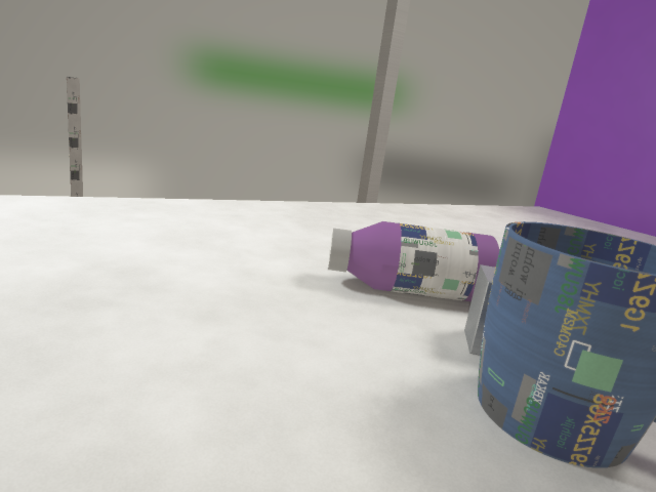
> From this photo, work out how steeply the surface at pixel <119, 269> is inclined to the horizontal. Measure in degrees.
0°
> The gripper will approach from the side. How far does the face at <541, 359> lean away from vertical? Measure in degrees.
4°
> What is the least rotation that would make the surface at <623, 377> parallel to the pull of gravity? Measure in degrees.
4°
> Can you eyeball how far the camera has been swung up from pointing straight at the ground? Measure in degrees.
74°
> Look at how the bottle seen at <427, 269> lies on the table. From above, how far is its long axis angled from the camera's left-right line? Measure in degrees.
1°
